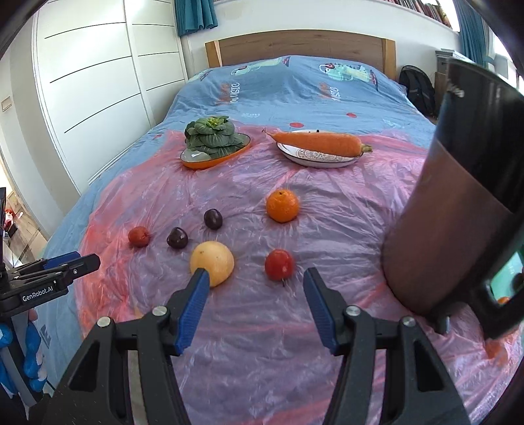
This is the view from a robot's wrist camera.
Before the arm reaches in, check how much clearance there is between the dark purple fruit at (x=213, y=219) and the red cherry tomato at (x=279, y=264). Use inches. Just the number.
3.6
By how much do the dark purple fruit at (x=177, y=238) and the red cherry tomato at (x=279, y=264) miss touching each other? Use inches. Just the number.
4.5
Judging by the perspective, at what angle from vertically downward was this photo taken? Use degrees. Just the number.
47
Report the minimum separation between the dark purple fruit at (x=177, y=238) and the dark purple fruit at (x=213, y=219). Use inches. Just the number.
1.2
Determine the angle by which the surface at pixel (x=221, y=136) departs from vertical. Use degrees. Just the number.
34
